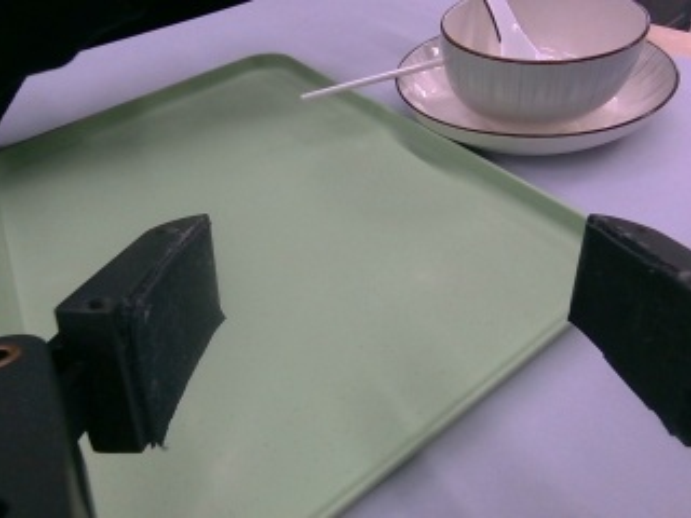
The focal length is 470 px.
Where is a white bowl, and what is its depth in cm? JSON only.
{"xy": [588, 33], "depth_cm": 29.8}
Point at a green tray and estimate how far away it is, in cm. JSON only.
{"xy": [398, 253], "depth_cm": 24.7}
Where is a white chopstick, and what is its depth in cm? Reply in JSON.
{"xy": [322, 91], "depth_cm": 35.2}
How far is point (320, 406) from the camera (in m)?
0.19
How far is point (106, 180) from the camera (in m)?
0.33
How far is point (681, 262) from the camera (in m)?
0.08
